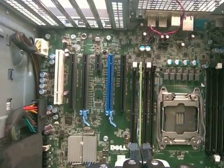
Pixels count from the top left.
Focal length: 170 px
[request] How wide do my fingers need to spread to hold the silver heat sink at (82,149)? Report lengths in centimeters. Roughly is fine.
[reply] 5 cm
